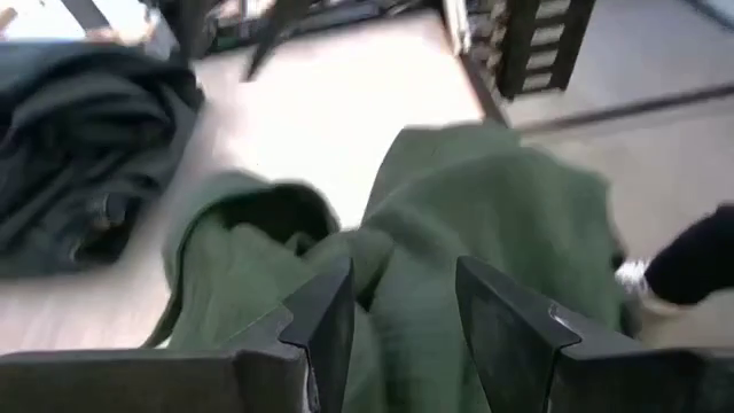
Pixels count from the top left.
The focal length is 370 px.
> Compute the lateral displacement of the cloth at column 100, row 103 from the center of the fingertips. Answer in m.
left 0.237
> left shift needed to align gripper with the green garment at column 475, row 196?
No
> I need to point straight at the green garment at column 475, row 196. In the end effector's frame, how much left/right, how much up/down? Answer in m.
right 0.061 and down 0.024
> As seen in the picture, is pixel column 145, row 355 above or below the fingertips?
Below
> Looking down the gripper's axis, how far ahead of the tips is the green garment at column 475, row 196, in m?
0.146
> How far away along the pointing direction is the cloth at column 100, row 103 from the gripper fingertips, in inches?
8.7
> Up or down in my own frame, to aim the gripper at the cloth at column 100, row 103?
up
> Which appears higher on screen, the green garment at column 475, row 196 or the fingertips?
The green garment at column 475, row 196
